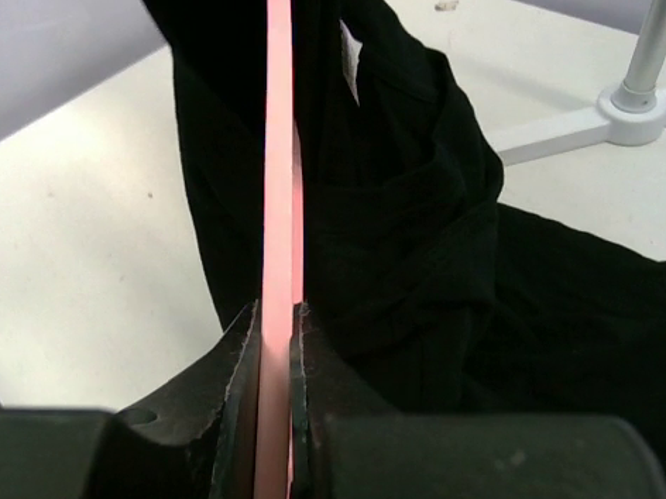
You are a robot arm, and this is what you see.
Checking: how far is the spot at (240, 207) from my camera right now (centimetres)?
21.8 cm.
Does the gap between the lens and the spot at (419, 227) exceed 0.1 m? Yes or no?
Yes.
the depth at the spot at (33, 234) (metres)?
0.539 m.
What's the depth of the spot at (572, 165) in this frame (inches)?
19.6 in.
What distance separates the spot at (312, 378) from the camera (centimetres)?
9.3 cm.
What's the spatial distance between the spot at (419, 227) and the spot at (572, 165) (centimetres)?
30.9 cm.
